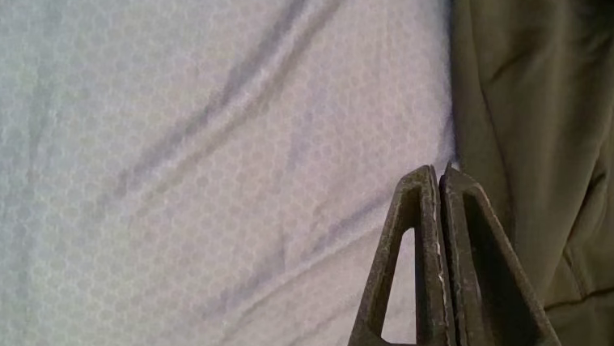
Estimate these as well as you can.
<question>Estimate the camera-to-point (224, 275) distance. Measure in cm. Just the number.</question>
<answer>29.9</answer>
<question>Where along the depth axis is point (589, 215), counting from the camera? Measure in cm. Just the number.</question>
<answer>34.0</answer>
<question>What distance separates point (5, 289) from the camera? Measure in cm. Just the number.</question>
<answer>29.3</answer>
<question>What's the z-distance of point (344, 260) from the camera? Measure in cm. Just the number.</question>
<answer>31.2</answer>
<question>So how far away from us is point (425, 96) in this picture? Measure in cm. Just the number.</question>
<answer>32.8</answer>
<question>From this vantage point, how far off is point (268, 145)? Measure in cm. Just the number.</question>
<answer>30.1</answer>
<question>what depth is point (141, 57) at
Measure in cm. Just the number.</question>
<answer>29.6</answer>
